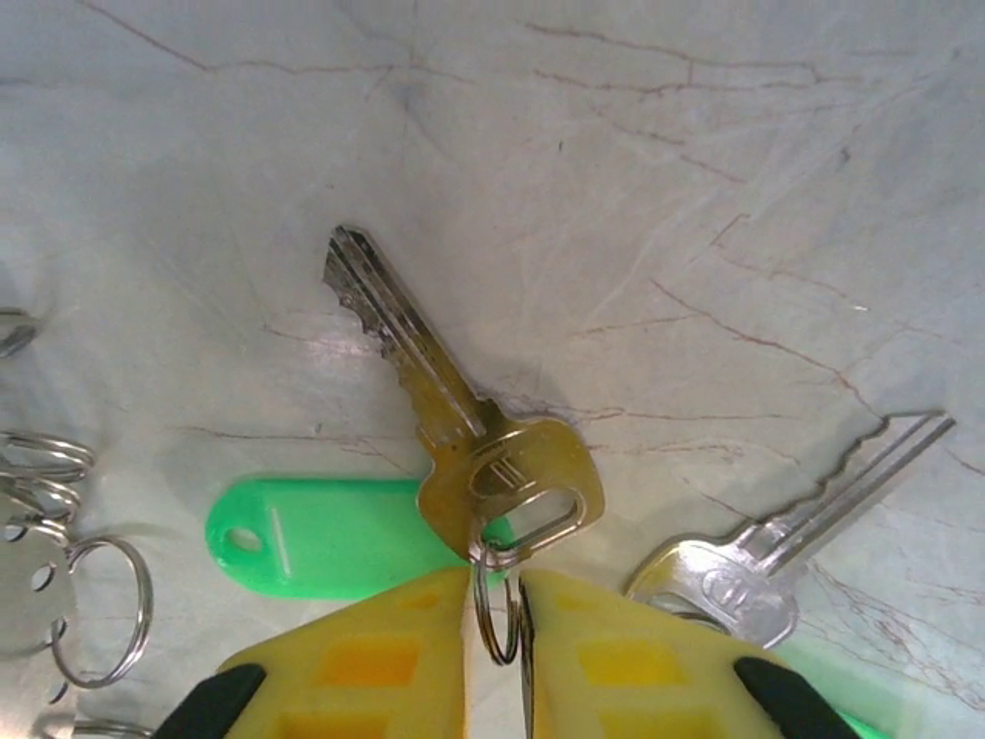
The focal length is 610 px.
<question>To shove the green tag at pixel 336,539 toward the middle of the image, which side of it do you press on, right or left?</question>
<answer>left</answer>
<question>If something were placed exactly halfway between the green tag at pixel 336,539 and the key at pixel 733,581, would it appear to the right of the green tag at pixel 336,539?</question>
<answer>yes</answer>
